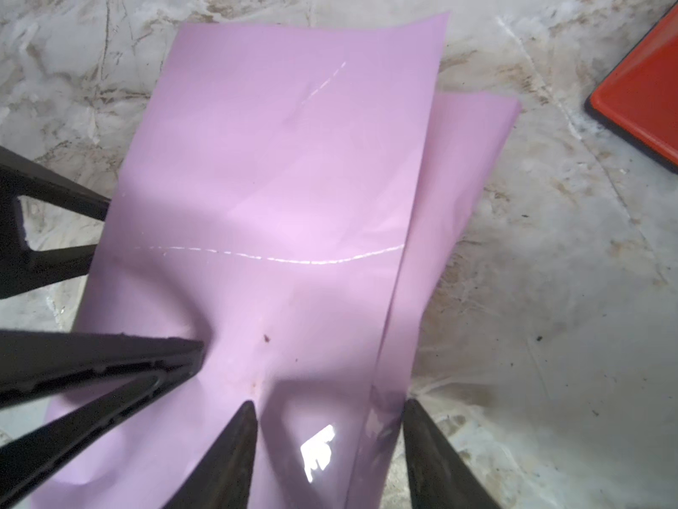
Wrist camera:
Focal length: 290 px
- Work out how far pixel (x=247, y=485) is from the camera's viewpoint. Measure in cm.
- About 8.3 centimetres from the camera.
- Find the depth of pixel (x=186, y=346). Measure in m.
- 0.101 metres.
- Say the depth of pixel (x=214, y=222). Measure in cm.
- 10.8 centimetres.
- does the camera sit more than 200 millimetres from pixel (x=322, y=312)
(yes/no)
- no
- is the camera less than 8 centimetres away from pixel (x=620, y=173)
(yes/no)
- no
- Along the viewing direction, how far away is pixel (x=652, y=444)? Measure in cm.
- I'd estimate 14.2 centimetres.
